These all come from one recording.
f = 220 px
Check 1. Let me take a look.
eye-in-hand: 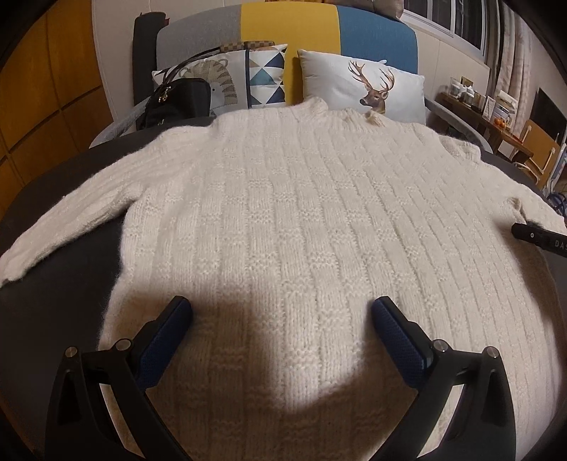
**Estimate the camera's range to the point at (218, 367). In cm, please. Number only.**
8.7

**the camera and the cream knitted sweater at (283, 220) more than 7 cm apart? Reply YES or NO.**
YES.

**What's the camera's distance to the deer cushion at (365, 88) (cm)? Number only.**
57.2

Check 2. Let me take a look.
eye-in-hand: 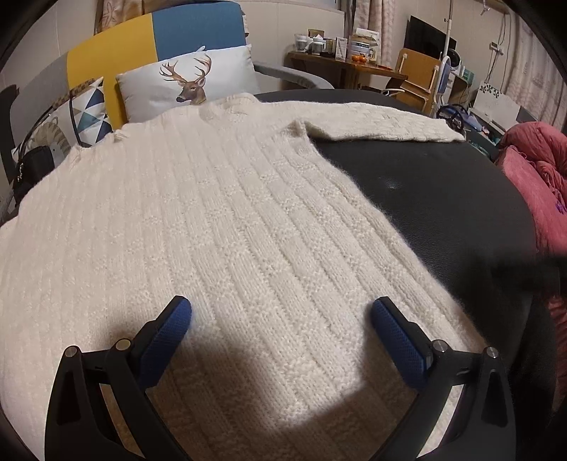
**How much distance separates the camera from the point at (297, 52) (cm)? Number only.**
91.8

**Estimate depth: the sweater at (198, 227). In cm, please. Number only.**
13.7

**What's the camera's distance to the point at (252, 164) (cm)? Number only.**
18.2

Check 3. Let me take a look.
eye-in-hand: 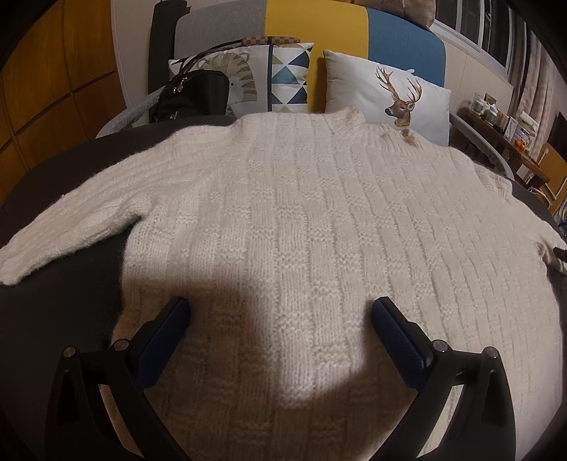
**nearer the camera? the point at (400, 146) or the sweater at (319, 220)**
sweater at (319, 220)

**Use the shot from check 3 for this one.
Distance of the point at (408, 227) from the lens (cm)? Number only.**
14.3

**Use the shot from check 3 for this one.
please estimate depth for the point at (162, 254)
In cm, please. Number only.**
11.9

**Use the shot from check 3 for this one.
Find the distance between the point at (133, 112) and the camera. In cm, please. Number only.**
47.0

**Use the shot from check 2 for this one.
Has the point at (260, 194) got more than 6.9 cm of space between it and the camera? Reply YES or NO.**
YES.

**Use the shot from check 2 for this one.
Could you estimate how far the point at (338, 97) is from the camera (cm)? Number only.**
35.7

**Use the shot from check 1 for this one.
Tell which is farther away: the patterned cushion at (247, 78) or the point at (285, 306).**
patterned cushion at (247, 78)

